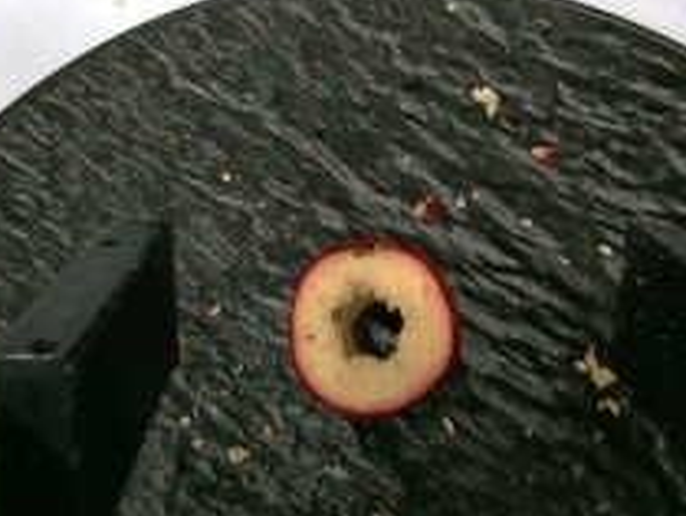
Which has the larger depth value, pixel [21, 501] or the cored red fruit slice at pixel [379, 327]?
The cored red fruit slice at pixel [379, 327]
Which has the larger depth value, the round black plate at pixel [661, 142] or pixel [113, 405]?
The round black plate at pixel [661, 142]
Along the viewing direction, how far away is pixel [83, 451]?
About 6.7 cm
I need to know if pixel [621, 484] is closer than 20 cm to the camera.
Yep
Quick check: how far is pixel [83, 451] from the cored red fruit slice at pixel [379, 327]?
About 6.1 cm
